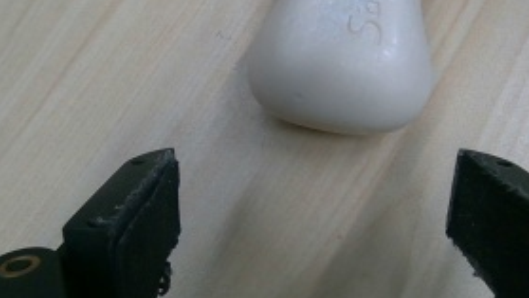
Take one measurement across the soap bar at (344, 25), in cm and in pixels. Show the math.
Physical size ≈ 4.4 cm
Edges: (264, 20), (423, 30)
Size in the image = √((423 - 264)² + (30 - 20)²) = 159 px
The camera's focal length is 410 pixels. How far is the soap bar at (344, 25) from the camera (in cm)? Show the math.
Distance from the camera = focal length × physical size / size in the image = 410 × 4.4 / 159 = 11.3 cm
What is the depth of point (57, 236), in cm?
13.3
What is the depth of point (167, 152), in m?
0.09
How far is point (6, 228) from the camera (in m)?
0.13
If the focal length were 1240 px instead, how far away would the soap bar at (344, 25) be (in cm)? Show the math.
Distance from the camera = focal length × physical size / size in the image = 1240 × 4.4 / 159 = 34.3 cm
